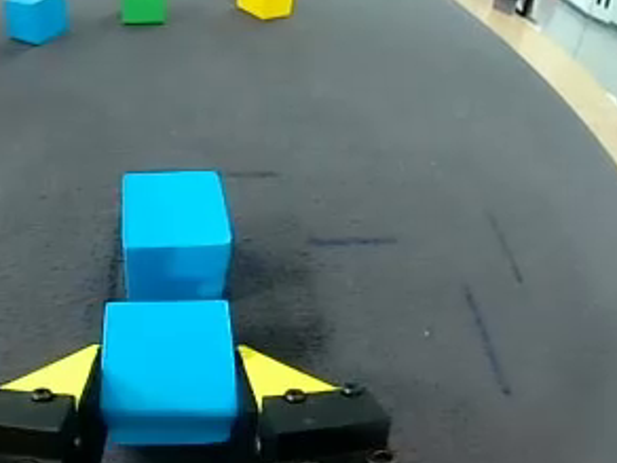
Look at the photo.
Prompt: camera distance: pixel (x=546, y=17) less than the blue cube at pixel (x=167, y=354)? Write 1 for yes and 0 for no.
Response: 0

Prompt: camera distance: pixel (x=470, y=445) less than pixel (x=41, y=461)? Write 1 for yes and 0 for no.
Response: 0

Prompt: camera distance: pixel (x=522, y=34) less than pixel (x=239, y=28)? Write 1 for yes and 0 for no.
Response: 0

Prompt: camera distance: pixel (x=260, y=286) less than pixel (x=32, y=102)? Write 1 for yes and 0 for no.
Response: 1

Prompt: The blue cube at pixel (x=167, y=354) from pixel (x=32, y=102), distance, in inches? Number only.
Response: 6.6

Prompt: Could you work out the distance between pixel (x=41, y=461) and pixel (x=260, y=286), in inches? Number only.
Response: 3.8

